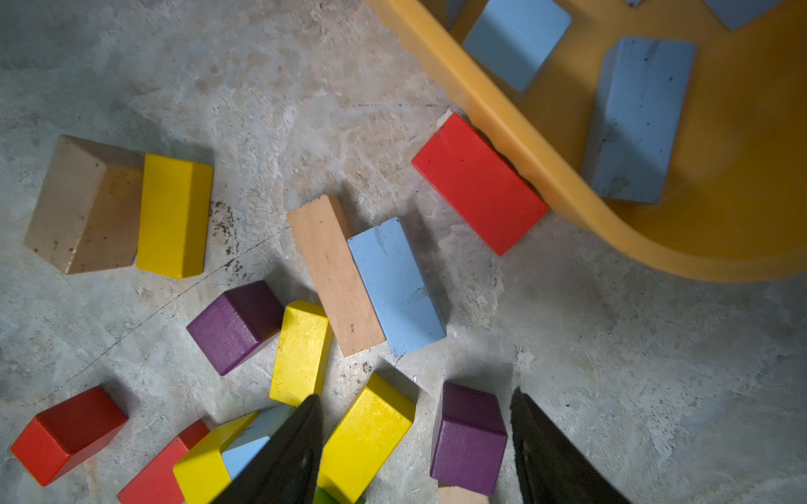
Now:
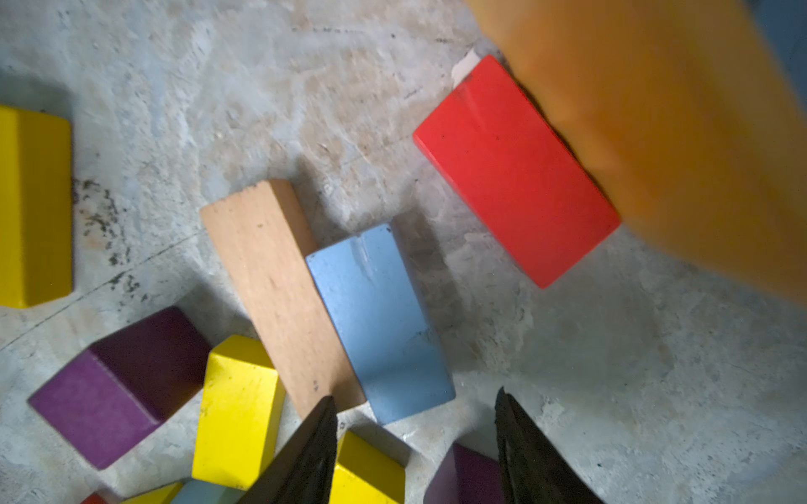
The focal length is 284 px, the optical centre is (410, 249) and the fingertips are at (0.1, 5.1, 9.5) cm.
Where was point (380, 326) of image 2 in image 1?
[393, 284]
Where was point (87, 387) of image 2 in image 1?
[219, 318]
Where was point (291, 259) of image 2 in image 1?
[339, 242]
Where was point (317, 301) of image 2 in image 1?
[354, 269]
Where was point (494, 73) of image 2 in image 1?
[458, 123]
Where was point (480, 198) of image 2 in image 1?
[454, 197]
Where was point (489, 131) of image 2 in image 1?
[457, 156]
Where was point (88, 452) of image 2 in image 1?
[216, 364]
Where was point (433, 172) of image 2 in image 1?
[427, 186]
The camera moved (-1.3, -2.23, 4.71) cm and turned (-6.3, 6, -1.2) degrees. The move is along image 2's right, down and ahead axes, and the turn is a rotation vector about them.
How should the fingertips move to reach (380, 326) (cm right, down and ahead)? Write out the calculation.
Match in image 1: (393, 284)
Lens distortion: small
Without the rotation = (393, 284) rotated by (6.3, -6, 1.2) degrees = (363, 252)
Shift in y = 252 - 326 = -74 px
Pixels from centre = 252 - 249 = 3 px
Depth = (focal length · move down - pixels from centre · move ahead) / shift = (284 · (-2.23) - 3 · 4.71) / (-74) = (-633.32 - 14.13) / (-74) = -647.45 / (-74) = 8.7 cm
Right of the camera ≈ -0.9 cm
Down from the camera ≈ 2.2 cm
From the fingertips = (right, down, depth) - fingertips = (-0.9, 2.2, 8.7) - (0.1, 5.1, 9.5) = (-1.0, -2.9, -0.8) cm
Would the fingertips close on that exact spot? no
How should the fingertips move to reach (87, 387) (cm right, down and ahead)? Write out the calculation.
Match in image 1: (219, 318)
Lens distortion: small
Without the rotation = (219, 318) rotated by (6.3, -6, 1.2) degrees = (176, 285)
Shift in y = 285 - 387 = -102 px
Pixels from centre = 285 - 249 = 36 px
Depth = (focal length · move down - pixels from centre · move ahead) / shift = (284 · (-2.23) - 36 · 4.71) / (-102) = (-633.32 - 169.56) / (-102) = -802.88 / (-102) = 7.9 cm
Right of the camera ≈ -9.0 cm
Down from the camera ≈ 3.6 cm
From the fingertips = (right, down, depth) - fingertips = (-9.0, 3.6, 7.9) - (0.1, 5.1, 9.5) = (-9.1, -1.5, -1.6) cm
Would the fingertips close on that exact spot? no
